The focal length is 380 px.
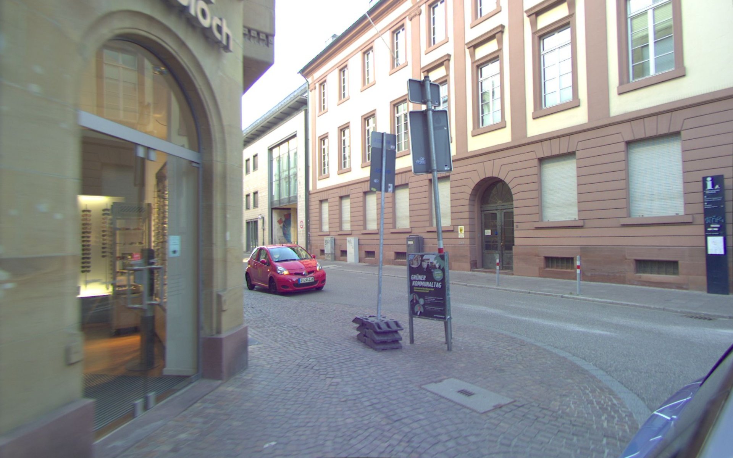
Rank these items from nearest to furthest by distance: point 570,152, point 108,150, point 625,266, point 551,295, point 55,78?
point 55,78 → point 108,150 → point 551,295 → point 625,266 → point 570,152

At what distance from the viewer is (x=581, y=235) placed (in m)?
12.1

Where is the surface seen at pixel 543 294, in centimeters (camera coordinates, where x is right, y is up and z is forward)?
(482, -180, 1006)

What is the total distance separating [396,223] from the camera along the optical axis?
20.0 meters

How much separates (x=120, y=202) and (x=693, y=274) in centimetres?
1307

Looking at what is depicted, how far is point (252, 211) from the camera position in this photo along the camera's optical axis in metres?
38.2

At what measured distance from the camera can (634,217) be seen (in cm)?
1087

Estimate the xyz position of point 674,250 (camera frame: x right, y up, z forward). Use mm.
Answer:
(8362, -663, 10134)

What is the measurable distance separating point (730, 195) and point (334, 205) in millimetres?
18976

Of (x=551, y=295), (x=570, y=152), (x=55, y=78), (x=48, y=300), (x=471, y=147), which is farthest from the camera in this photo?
(x=471, y=147)

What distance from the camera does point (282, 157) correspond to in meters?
32.8

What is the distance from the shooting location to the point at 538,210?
1331 centimetres

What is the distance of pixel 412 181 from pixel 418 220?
6.22 ft

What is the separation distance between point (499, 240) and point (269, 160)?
24.9m

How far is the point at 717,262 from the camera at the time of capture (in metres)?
9.19

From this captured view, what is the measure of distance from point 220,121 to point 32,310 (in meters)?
5.26

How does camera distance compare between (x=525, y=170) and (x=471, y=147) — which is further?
(x=471, y=147)

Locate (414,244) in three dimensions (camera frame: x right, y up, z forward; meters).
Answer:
(2.48, -0.88, 17.78)

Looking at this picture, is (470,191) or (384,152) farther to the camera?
(470,191)

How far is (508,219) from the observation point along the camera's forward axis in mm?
17578

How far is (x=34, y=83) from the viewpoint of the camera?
2105mm

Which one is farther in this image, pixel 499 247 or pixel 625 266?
pixel 499 247

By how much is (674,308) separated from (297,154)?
25429 mm
